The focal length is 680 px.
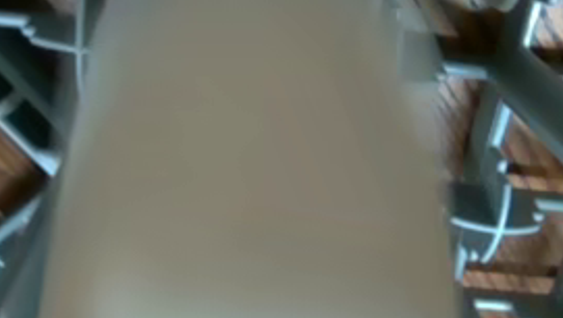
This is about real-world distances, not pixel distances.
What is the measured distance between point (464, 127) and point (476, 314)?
0.200 feet

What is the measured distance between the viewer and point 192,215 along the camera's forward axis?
0.102 m

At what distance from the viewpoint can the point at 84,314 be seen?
0.329ft

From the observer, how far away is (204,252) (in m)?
0.100

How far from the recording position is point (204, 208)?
0.336 ft

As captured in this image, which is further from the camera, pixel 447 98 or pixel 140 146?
pixel 447 98

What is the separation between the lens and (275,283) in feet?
0.326

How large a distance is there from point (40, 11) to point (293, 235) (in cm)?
10.9

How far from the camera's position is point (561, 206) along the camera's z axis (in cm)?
19.9

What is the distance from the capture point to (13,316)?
0.127m

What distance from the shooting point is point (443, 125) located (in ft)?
0.639

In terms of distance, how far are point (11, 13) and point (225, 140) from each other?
3.78 inches

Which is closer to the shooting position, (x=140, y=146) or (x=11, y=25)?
(x=140, y=146)

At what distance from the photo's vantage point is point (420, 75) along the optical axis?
0.181 meters

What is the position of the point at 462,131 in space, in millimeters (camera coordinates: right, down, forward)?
(52, -8, 196)

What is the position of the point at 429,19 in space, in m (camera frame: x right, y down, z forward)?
(0.039, -0.037, 0.180)

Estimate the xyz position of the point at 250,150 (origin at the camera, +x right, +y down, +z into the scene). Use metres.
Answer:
(-0.005, -0.001, 0.107)

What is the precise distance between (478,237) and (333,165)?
0.294ft

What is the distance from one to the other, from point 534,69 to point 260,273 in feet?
0.320

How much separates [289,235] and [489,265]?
13.3cm
